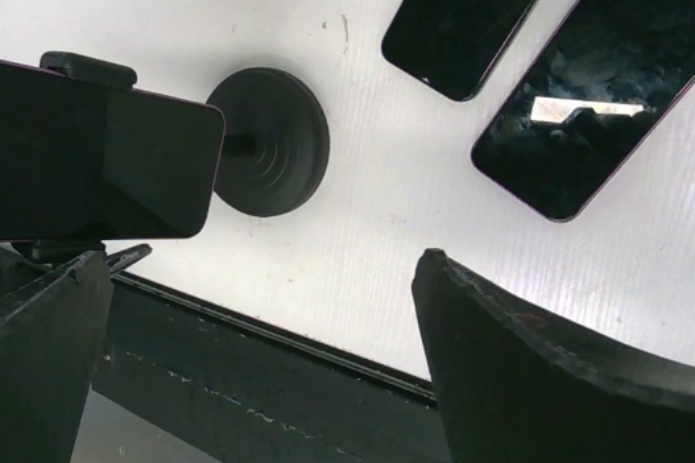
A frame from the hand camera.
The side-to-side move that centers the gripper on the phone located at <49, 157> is eighty-nine millimetres to the left.
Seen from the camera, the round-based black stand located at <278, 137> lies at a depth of four hundred nineteen millimetres.
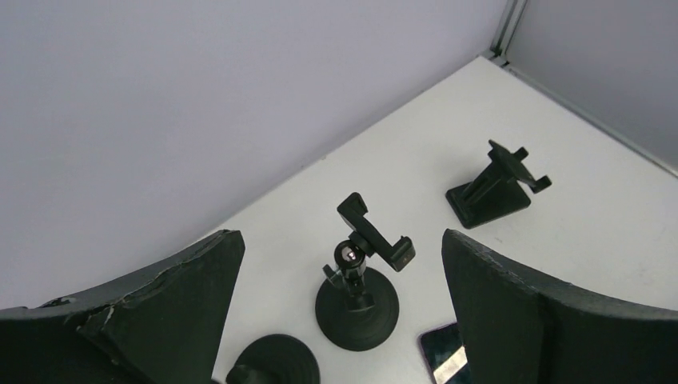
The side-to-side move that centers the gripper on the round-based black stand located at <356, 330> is eighteen millimetres to the right.
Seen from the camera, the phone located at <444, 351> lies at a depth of four hundred thirty-eight millimetres.
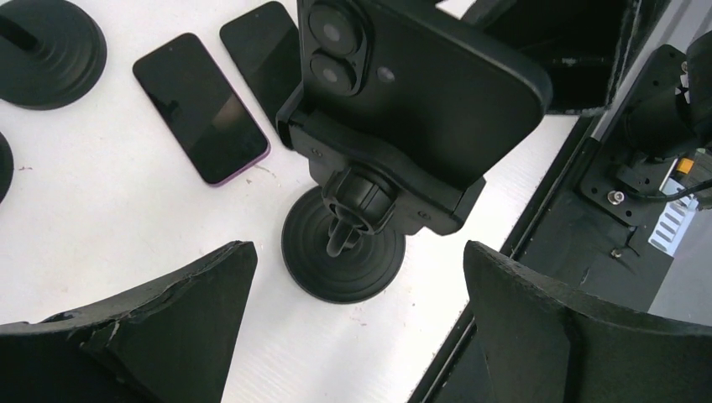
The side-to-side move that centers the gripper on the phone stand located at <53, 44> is two hundred eighty-eight millimetres to the left.
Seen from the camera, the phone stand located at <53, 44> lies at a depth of three hundred thirty-eight millimetres.
